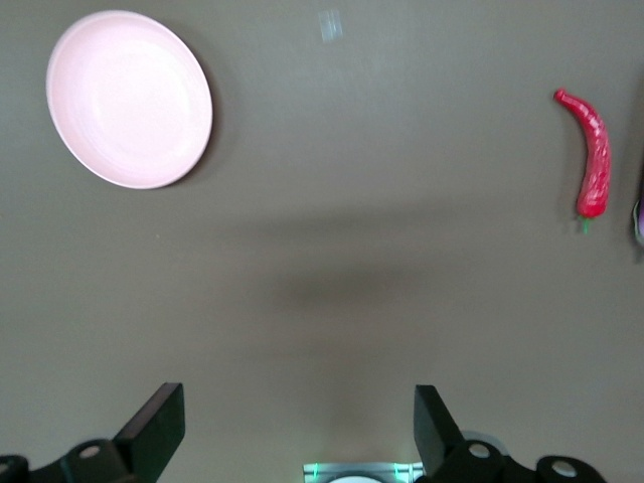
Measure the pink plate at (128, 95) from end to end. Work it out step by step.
Real span ≈ 19.6 cm
Opposite edges: (73, 154), (183, 44)
Span in the image = √((183 - 73)² + (154 - 44)²) = 156 px
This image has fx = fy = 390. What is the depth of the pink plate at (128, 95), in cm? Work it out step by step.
Distance = focal length · real span / span in the image = 390 · 19.6 / 156 = 49.0 cm
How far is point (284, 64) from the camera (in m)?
0.46
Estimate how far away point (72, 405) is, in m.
0.62
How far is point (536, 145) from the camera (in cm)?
47.2
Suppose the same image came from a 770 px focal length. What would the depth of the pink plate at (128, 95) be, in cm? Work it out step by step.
Distance = focal length · real span / span in the image = 770 · 19.6 / 156 = 96.7 cm
